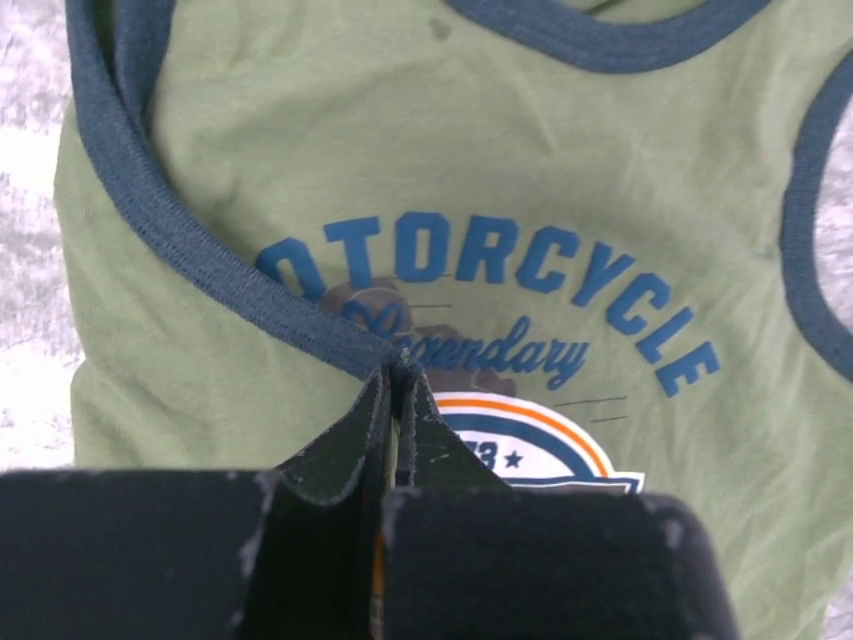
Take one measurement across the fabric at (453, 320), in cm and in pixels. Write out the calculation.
Real size: about 31.2 cm
Edges: (76, 320), (836, 320)
Size in the image = 836 - 76 = 760 px
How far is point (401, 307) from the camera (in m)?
0.189
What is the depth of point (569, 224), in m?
0.196
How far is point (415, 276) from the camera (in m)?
0.188
